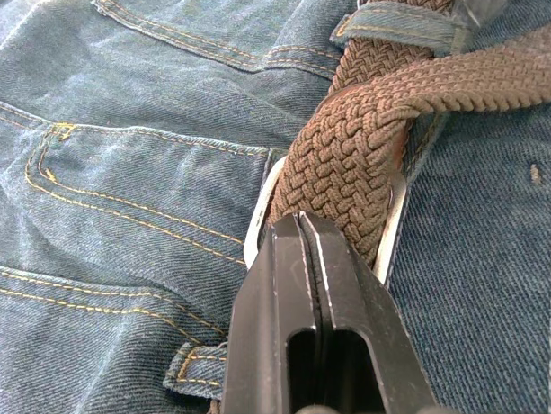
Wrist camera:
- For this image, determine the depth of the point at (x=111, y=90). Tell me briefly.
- Close to 0.184 metres.
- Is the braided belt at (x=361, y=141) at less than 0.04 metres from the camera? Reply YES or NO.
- NO
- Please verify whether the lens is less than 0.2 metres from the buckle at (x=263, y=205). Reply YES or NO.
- YES
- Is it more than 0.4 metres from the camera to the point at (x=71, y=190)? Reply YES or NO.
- NO
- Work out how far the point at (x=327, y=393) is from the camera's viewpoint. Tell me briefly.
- Approximately 0.063 metres.
